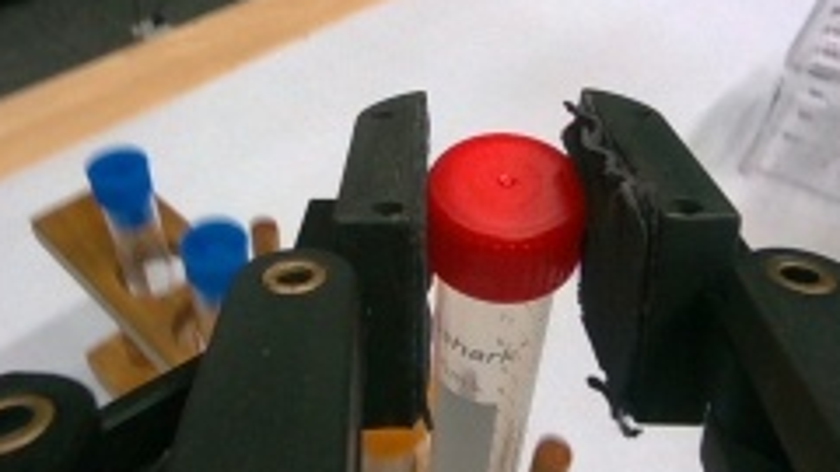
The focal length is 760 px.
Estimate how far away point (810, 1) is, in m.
0.551
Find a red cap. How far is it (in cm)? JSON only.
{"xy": [505, 211], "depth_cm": 8.8}
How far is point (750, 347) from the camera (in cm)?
6.7
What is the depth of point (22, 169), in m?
0.387
